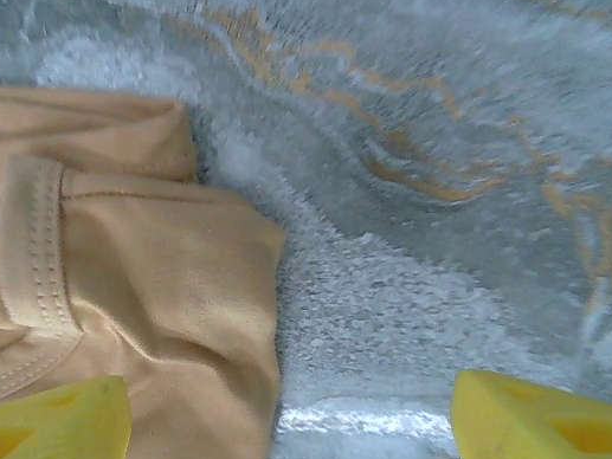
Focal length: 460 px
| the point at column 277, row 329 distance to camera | 5 inches. |
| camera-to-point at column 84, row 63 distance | 5 inches. |
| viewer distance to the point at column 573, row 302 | 5 inches. |
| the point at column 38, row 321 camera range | 5 inches. |
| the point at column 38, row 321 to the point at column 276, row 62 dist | 4 inches. |
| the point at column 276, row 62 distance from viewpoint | 5 inches. |
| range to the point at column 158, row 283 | 5 inches. |
